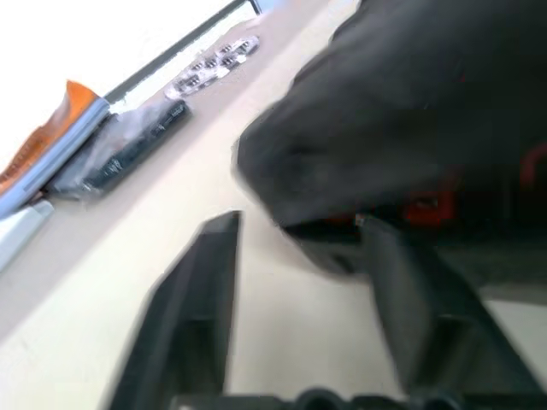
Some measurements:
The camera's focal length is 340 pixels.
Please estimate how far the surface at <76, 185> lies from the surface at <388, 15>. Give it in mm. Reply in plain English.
The 3D distance between the surface at <76, 185> and the surface at <388, 15> comes to 369 millimeters.
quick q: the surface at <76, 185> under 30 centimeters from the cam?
nope
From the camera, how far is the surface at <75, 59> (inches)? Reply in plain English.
The estimated depth of the surface at <75, 59> from the camera is 31.3 inches.
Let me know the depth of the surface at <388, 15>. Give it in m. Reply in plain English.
The z-distance from the camera to the surface at <388, 15> is 0.119 meters.
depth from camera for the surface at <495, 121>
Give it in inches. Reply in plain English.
The range from the camera to the surface at <495, 121> is 3.4 inches.
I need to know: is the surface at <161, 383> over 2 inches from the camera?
yep
